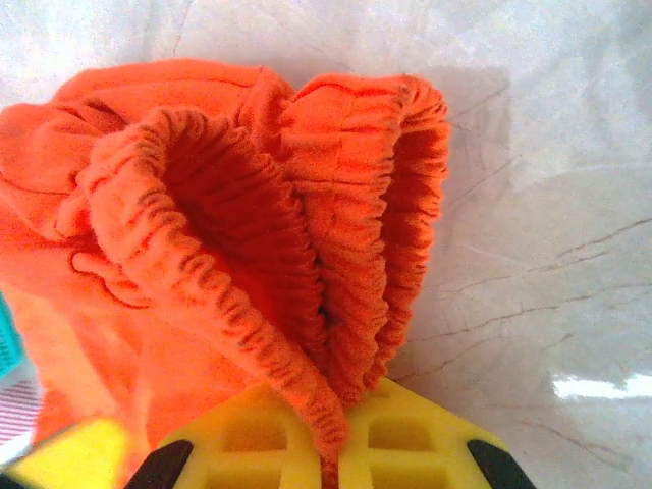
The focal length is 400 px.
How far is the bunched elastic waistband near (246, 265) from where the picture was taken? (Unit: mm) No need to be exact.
86 millimeters
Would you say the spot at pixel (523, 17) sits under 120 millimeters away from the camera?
Yes
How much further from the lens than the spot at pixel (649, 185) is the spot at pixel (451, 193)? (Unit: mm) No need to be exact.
22 millimeters
